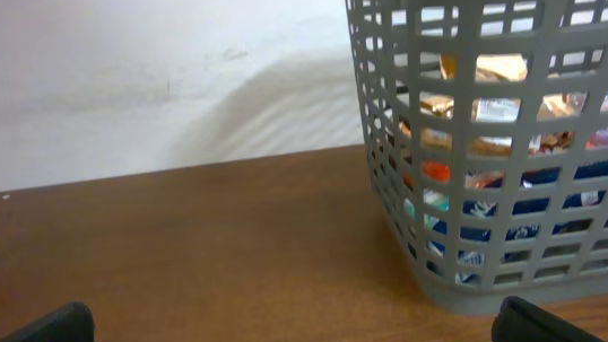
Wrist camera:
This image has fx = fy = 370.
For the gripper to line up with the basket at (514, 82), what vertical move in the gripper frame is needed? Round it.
0.04 metres up
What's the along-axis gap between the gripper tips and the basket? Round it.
0.11 metres
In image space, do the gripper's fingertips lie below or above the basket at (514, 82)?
below
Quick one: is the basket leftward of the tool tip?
no
